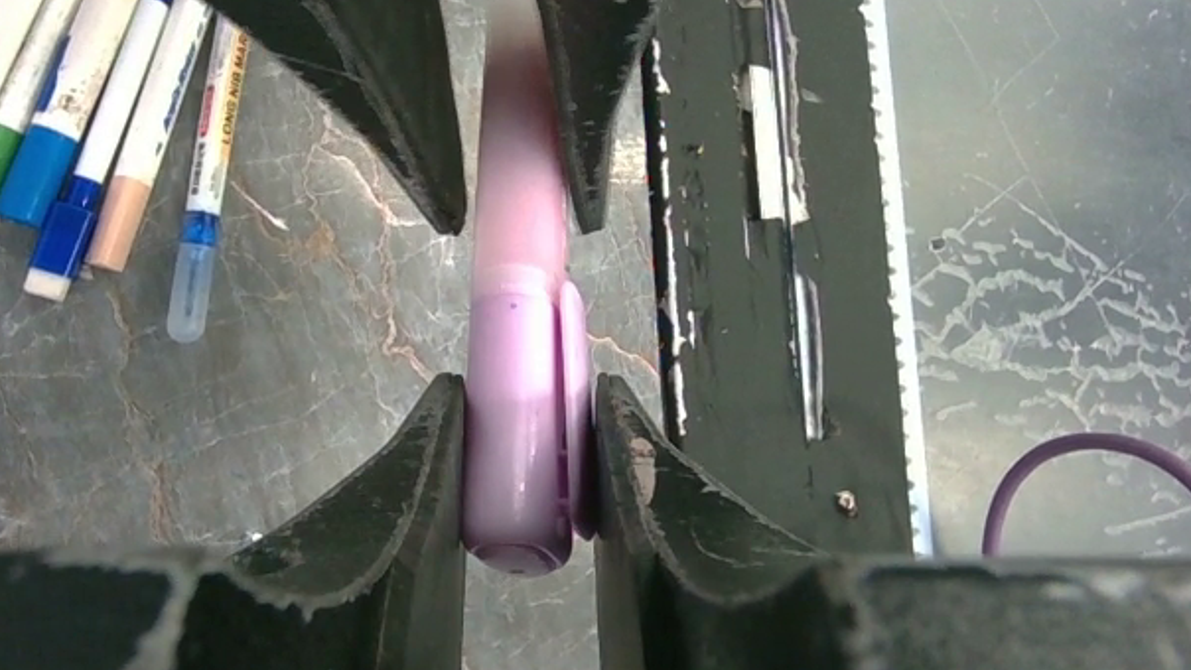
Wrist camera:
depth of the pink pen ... 5 in
